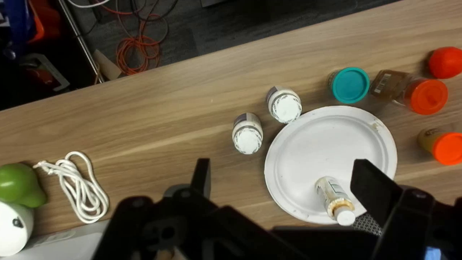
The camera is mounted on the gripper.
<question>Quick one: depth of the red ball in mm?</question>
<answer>374 millimetres</answer>
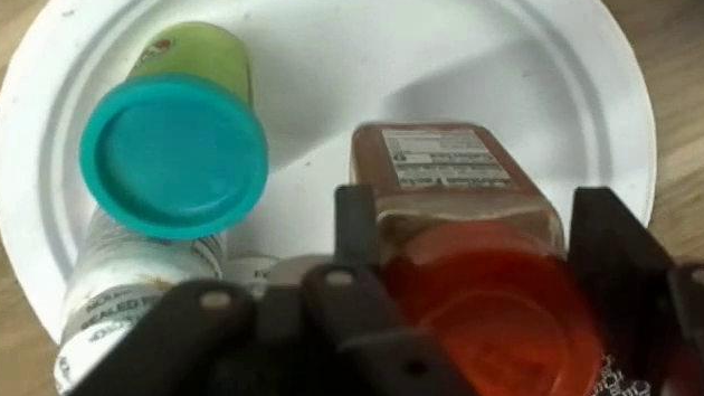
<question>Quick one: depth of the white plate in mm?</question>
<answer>261 millimetres</answer>
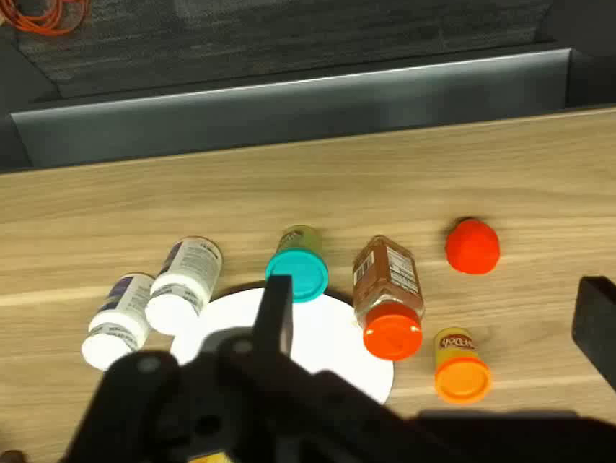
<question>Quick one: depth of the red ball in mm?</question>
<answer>430 millimetres</answer>
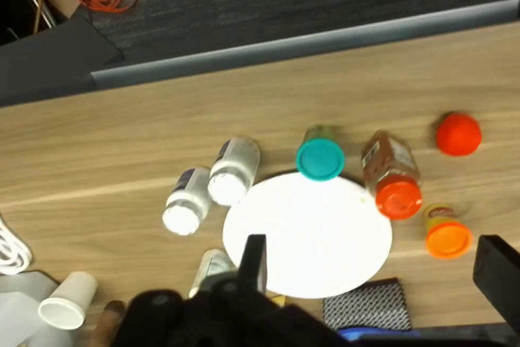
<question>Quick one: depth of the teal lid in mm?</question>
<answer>409 millimetres</answer>
